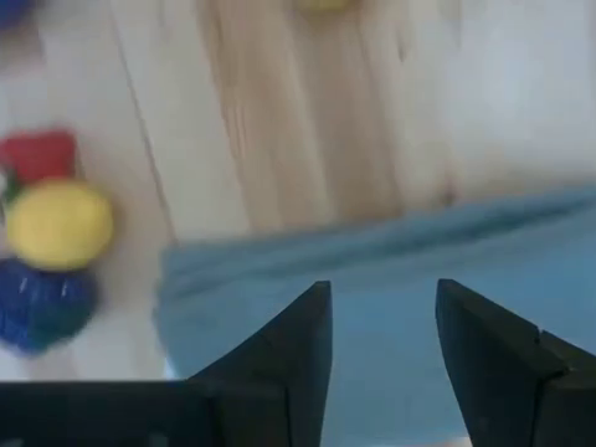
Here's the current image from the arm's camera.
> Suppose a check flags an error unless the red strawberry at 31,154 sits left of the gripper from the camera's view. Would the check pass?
Yes.
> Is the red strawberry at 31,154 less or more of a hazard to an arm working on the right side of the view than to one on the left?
Less.
